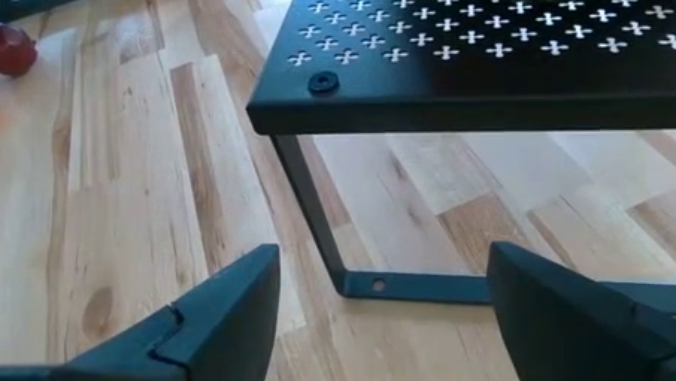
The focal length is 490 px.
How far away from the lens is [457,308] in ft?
0.780

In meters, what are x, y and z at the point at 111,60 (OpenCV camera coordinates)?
(-0.215, -0.123, 0.456)

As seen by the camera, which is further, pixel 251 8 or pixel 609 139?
pixel 251 8

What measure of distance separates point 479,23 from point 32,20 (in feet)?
1.879

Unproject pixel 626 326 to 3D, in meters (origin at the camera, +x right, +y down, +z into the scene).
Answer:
(0.040, 0.019, 0.066)

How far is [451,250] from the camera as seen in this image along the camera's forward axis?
0.850 ft

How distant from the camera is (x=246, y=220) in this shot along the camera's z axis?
0.982ft

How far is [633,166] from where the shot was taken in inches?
10.62

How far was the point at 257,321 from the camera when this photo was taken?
87mm

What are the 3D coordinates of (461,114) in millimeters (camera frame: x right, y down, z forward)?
(36, -22, 138)

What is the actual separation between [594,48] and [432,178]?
159mm

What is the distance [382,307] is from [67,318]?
0.589 feet

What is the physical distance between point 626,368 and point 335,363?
0.603ft

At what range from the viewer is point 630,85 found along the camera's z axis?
0.414 ft

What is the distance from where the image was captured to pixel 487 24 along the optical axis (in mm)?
155

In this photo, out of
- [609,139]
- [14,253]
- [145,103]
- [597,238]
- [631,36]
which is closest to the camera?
[631,36]

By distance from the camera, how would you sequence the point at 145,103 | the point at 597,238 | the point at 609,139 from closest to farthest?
the point at 597,238, the point at 609,139, the point at 145,103

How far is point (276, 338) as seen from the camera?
0.246 metres

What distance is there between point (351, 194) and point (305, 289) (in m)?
0.067

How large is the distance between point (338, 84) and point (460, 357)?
0.471 ft

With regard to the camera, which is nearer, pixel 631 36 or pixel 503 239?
pixel 631 36

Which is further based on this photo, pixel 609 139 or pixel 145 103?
pixel 145 103

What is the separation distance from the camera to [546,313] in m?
0.081
